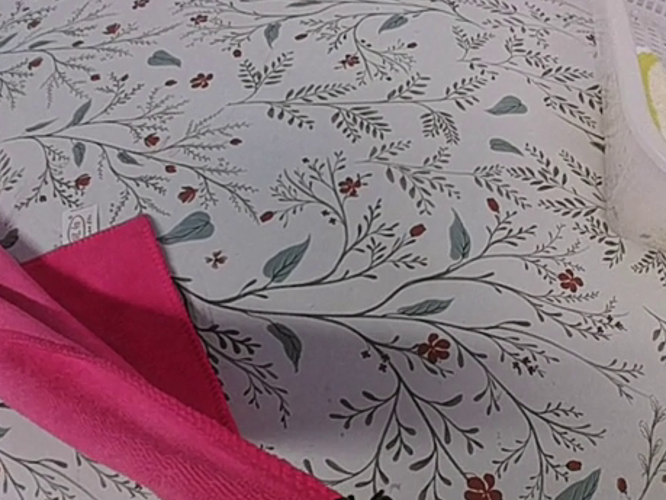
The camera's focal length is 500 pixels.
**Question:** Would the surface at [615, 477] be more than 40cm from the camera in this shot?
A. Yes
B. No
**Answer:** B

**Question:** Would the surface at [267, 77] be more than 26cm from the camera in this shot?
A. No
B. Yes
**Answer:** B

**Question:** Would the surface at [57, 207] be more than 40cm from the camera in this shot?
A. Yes
B. No
**Answer:** B

**Question:** Would the surface at [63, 254] be more than 61cm from the camera in this shot?
A. Yes
B. No
**Answer:** B

**Question:** Would the surface at [325, 390] be more than 10cm from the camera in this shot?
A. Yes
B. No
**Answer:** A

**Question:** Would the surface at [331, 100] be more than 19cm from the camera in this shot?
A. Yes
B. No
**Answer:** A

**Question:** Is the surface at [270, 360] less than 12cm from the camera?
A. No
B. Yes
**Answer:** A

